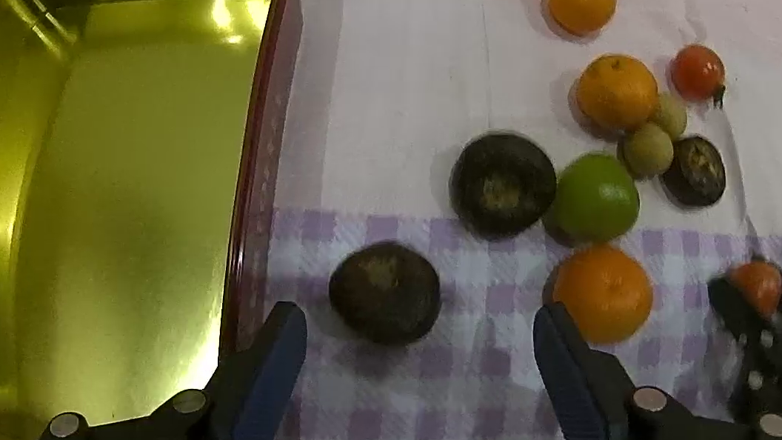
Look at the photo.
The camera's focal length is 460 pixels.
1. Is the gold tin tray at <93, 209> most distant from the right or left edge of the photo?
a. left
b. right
b. right
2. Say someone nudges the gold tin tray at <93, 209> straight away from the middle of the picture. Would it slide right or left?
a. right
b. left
b. left
